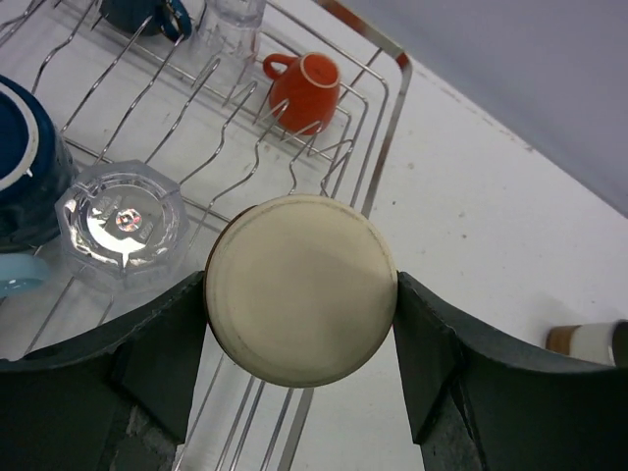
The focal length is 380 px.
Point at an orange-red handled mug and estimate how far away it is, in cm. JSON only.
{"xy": [306, 86], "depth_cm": 32.9}
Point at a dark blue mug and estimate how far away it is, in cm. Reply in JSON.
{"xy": [25, 177], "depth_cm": 19.2}
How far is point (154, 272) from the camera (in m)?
0.220
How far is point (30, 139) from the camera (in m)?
0.195
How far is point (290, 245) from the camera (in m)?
0.125
